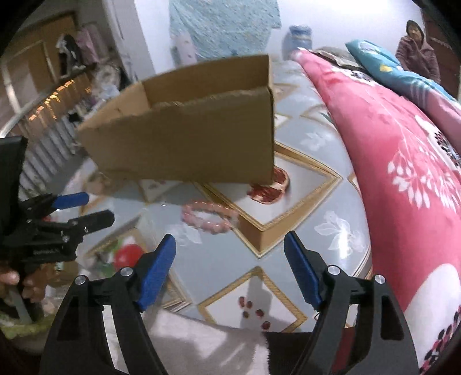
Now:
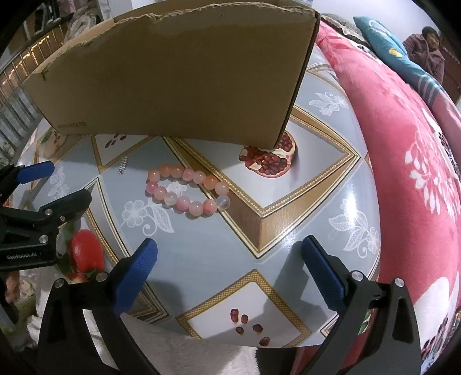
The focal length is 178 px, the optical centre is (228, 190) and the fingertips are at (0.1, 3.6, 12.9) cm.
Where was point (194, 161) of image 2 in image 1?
[215, 197]
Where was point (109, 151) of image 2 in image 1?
[153, 192]
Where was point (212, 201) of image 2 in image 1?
[227, 222]
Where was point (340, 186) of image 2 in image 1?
[324, 202]
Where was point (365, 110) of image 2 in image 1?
[352, 137]
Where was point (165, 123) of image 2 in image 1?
[193, 171]
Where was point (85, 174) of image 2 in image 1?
[133, 207]
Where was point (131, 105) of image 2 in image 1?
[168, 158]
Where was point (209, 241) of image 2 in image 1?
[225, 248]
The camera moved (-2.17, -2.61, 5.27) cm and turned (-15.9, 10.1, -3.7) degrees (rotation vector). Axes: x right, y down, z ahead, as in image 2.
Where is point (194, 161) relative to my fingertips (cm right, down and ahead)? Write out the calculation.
Match in image 1: (215, 197)
Lens distortion: small
Corrected for the turn = (215, 197) rotated by (15.9, -10.1, 3.7) degrees = (183, 144)
Disparity in y = 144 - 161 = -17 px
Pixels from centre = 144 - 190 = -46 px
Depth = (focal length · move down - pixels from centre · move ahead) / disparity = (178 · (-2.61) - (-46) · 5.27) / (-17) = (-464.58 - (-242.42)) / (-17) = -222.16 / (-17) = 13.1 cm
Right of the camera = (x - centre x) · depth / focal length = (194 - 228) · 13.1 / 178 = -2.5 cm
Down from the camera = (y - centre y) · depth / focal length = (161 - 190) · 13.1 / 178 = -2.1 cm
Offset = (right, down, depth) - fingertips = (-2.5, -2.1, 13.1) - (0.1, 3.6, 12.9) = (-2.6, -5.7, 0.2) cm
Would closing now pinch that exact spot? no
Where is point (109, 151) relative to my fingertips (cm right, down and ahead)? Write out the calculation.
Match in image 1: (153, 192)
Lens distortion: too large to triangulate
Depth ≈ 14.4 cm
Right of the camera ≈ -11.8 cm
Down from the camera ≈ -3.9 cm
Offset = (right, down, depth) - fingertips = (-11.8, -3.9, 14.4) - (0.1, 3.6, 12.9) = (-11.9, -7.5, 1.5) cm
Would closing now pinch that exact spot? no
